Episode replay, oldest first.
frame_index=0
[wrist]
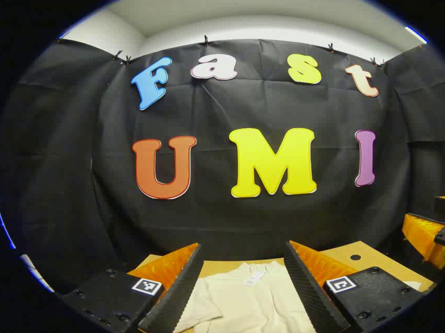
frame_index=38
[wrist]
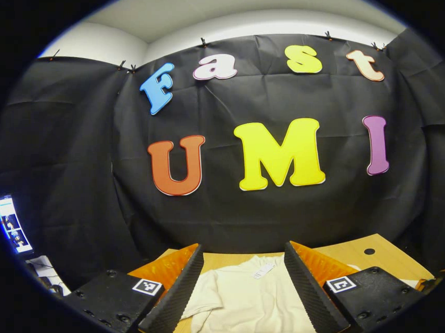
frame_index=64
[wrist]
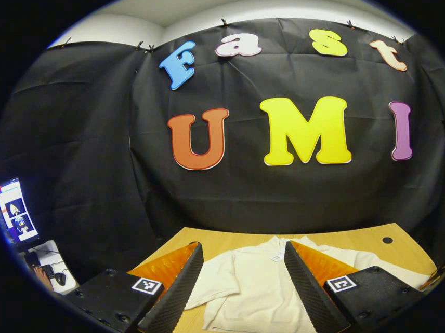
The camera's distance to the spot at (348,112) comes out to 46.7 cm.
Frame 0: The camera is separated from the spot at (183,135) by 67.1 cm.
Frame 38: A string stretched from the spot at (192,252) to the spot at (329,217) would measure 64.6 cm.
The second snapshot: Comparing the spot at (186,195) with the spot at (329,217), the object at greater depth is the spot at (186,195).
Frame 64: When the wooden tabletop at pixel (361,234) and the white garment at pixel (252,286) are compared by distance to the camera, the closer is the white garment.
